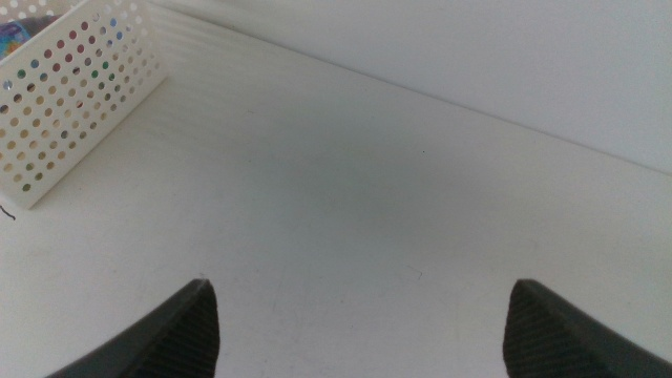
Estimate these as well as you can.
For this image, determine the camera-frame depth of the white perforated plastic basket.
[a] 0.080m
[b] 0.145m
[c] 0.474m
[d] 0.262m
[c]
